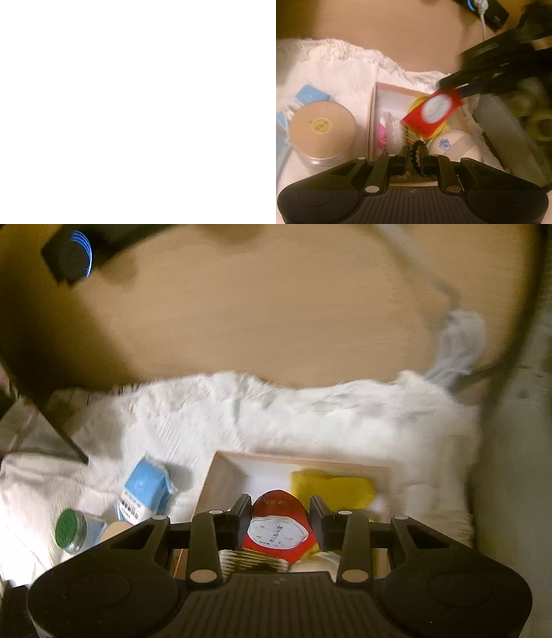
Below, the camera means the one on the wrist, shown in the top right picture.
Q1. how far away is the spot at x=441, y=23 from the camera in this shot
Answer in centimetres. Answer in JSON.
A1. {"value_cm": 31.2}

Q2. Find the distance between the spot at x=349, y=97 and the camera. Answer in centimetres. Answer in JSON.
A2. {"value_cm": 28.8}

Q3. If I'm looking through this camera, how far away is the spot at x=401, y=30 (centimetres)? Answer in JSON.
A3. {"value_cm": 30.8}

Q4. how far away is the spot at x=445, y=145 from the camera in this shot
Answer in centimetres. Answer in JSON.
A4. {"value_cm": 23.3}

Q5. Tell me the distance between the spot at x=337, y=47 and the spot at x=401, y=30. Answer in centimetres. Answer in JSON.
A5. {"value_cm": 15.9}

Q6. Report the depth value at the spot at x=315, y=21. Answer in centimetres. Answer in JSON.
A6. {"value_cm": 21.9}

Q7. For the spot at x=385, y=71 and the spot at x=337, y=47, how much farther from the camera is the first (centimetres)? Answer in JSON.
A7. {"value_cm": 8.6}

